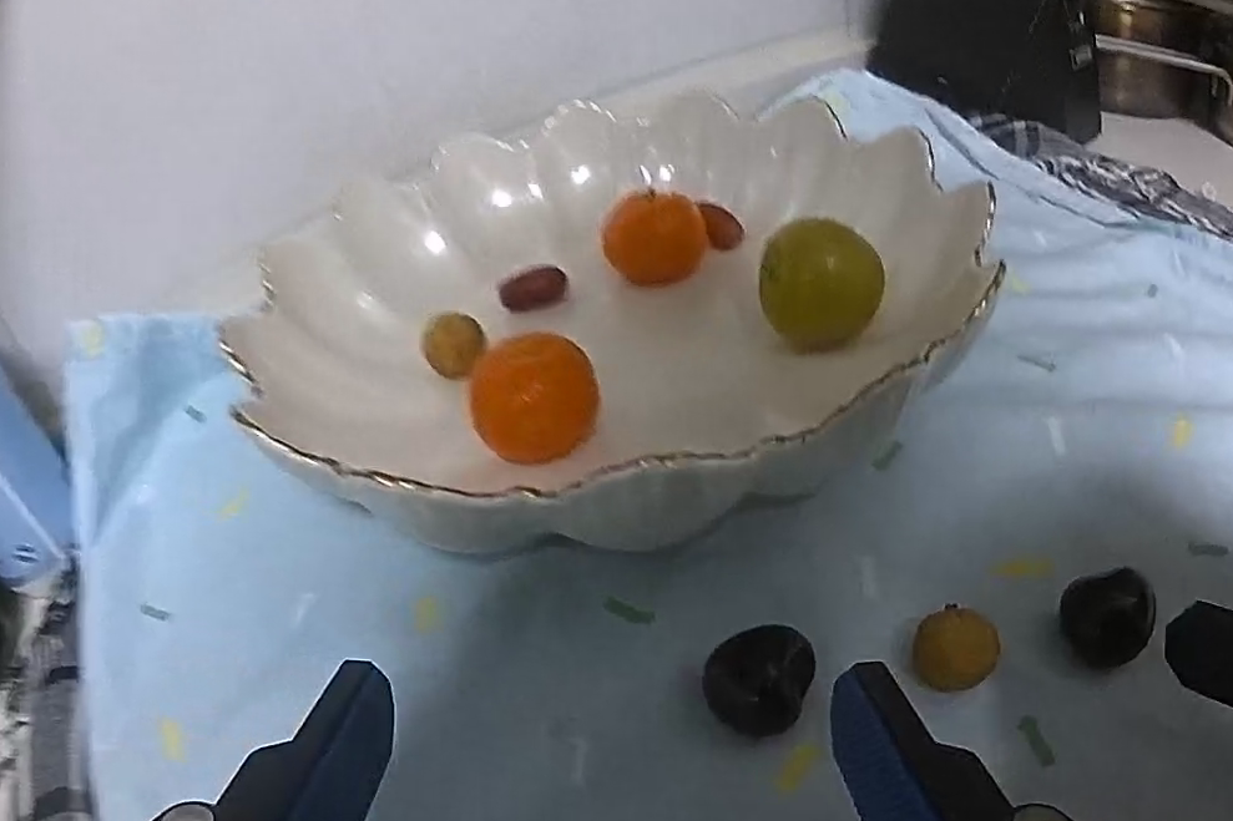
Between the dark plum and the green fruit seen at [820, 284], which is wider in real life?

green fruit

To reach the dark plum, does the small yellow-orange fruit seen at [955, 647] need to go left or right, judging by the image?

left

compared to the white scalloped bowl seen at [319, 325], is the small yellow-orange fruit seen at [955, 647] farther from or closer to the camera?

closer

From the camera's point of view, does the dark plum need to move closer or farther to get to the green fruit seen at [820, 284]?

farther

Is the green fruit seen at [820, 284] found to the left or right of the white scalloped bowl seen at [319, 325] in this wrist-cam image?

right

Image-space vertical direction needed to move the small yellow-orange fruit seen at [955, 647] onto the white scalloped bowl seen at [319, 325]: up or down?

up

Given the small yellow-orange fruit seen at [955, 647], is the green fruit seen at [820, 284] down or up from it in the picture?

up

